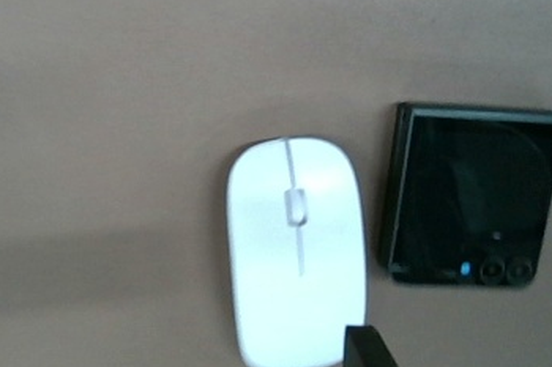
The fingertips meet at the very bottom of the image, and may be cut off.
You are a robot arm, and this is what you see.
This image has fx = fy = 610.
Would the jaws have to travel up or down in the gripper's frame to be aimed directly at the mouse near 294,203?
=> up
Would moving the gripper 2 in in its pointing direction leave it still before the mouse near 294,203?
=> yes
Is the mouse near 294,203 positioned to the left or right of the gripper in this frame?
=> right
